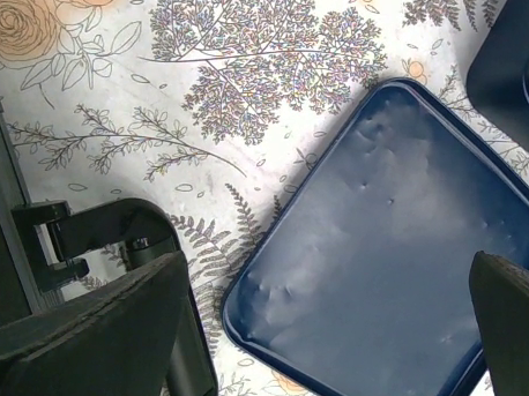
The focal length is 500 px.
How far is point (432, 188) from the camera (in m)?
0.32
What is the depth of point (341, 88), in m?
0.29
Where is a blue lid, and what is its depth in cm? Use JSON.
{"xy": [348, 301], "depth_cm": 31.1}
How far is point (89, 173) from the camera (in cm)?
24.7
